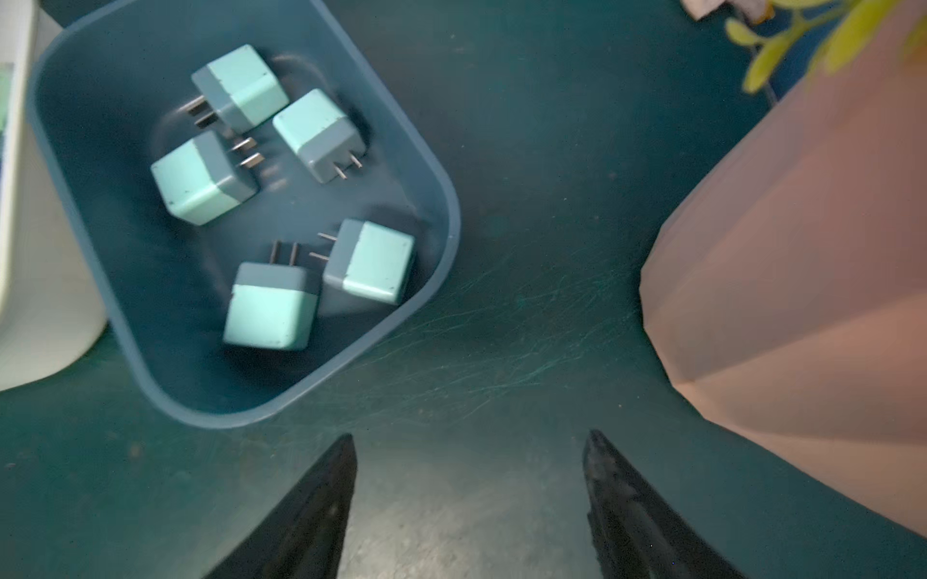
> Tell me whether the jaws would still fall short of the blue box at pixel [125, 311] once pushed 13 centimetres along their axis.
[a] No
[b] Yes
a
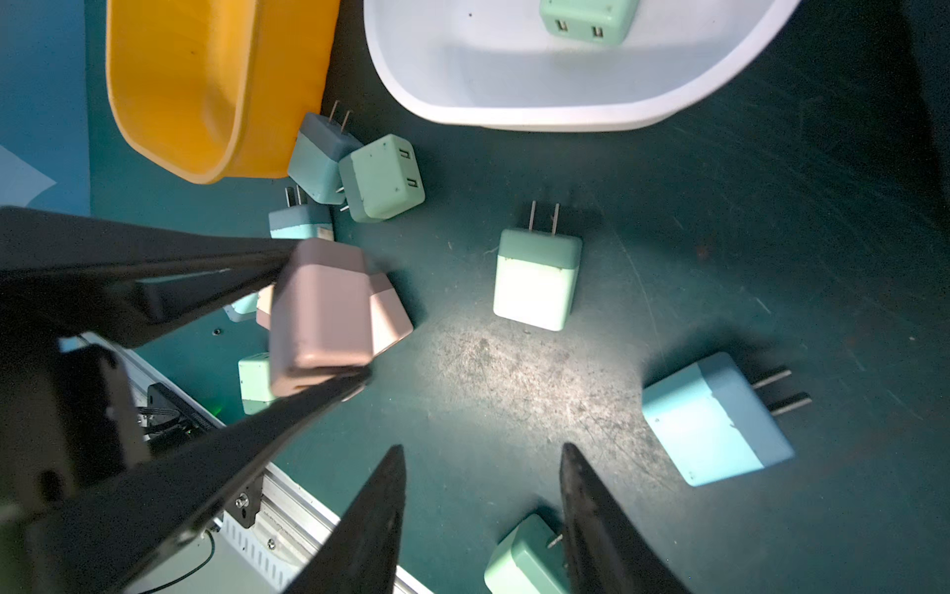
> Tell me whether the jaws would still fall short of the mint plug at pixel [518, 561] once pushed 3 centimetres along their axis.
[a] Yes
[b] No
a
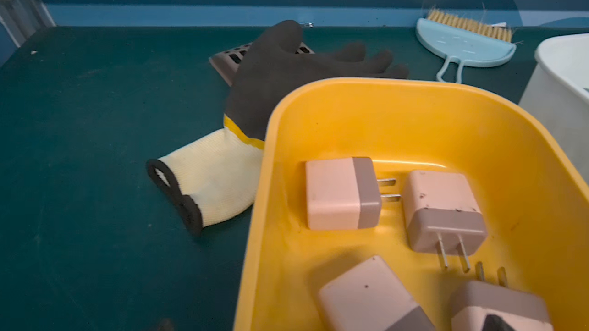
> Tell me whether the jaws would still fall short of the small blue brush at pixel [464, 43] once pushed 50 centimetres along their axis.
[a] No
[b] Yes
a
